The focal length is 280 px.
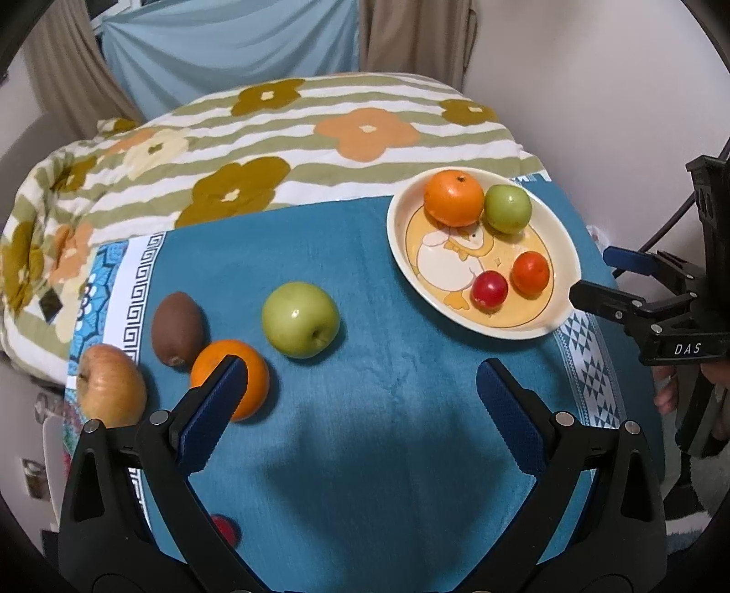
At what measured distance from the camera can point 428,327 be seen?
0.223m

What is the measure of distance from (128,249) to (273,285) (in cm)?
21.9

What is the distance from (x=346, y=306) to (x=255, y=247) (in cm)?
11.3

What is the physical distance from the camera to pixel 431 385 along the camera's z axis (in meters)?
0.198

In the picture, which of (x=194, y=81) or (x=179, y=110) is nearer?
(x=179, y=110)

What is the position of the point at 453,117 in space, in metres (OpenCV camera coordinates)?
(0.291, -0.524, 0.772)

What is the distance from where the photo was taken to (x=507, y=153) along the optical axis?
64.7 centimetres

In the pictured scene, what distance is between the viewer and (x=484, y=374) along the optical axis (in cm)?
10.3

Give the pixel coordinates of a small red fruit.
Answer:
(222, 529)

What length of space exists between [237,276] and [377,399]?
0.166 meters

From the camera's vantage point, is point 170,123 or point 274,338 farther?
point 170,123

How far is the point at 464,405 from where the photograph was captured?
0.621ft

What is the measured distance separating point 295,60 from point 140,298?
1390 mm

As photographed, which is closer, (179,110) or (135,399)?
(135,399)

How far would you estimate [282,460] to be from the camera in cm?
16.5

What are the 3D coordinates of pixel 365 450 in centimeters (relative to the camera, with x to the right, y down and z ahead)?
(0.2, 12.1, 17.2)

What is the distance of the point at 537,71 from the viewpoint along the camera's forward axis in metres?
0.649

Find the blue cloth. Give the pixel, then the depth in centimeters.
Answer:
(366, 411), 18.8 centimeters

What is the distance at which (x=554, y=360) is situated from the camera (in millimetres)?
206
